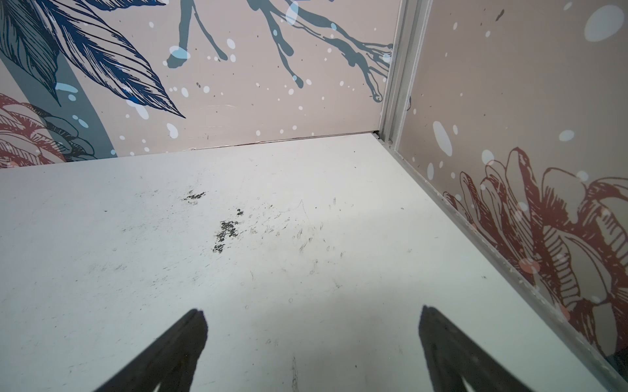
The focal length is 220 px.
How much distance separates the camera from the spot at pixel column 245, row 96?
It's about 0.429 m away.
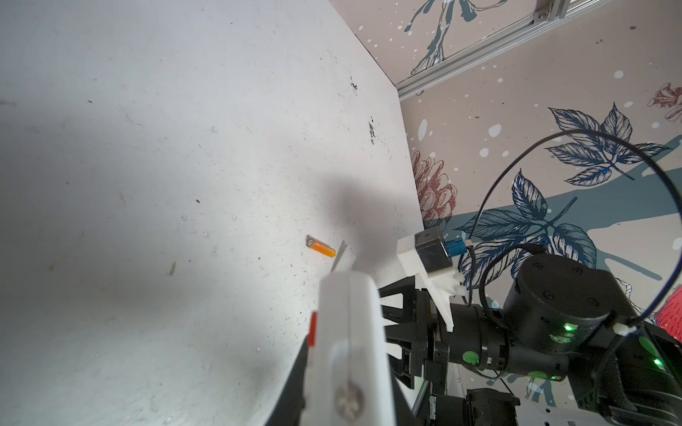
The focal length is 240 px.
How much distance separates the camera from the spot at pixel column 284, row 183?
It's about 0.256 m away.
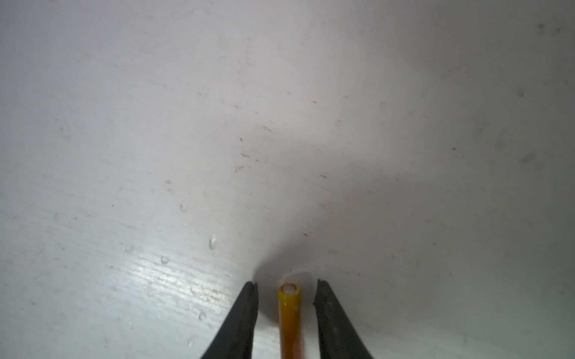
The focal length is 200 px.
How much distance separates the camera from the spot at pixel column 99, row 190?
It's about 0.092 m away.
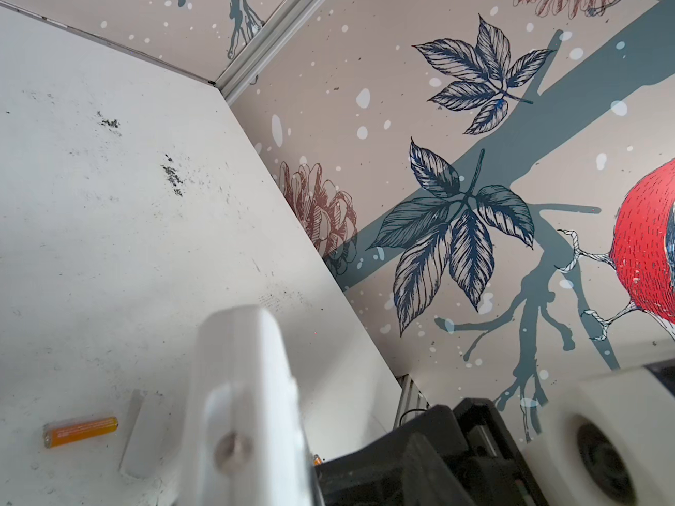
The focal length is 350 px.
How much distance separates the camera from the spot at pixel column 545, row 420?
It's about 0.116 m away.
